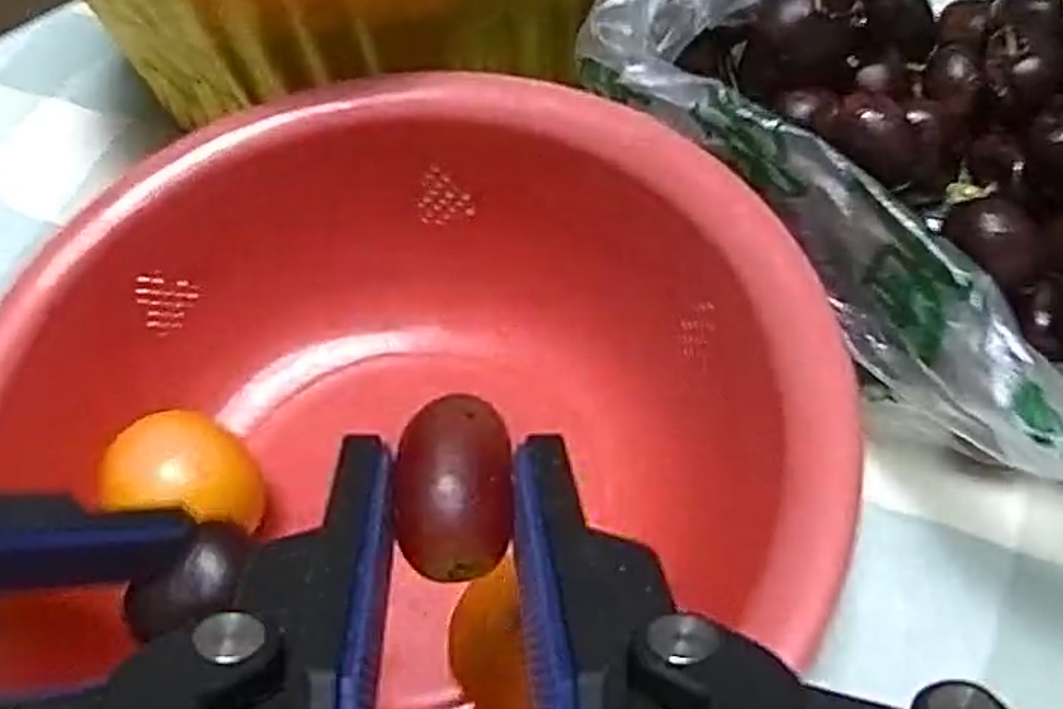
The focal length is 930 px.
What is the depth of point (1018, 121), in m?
0.23
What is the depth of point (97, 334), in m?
0.22
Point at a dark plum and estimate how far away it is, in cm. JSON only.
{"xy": [992, 234], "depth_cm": 18.9}
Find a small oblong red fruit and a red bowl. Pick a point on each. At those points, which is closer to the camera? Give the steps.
Small oblong red fruit: at (457, 445), depth: about 12.1 cm
Red bowl: at (332, 261), depth: about 25.0 cm
Comparison: 12.1 < 25.0
Closer: small oblong red fruit
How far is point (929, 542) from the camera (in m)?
0.18
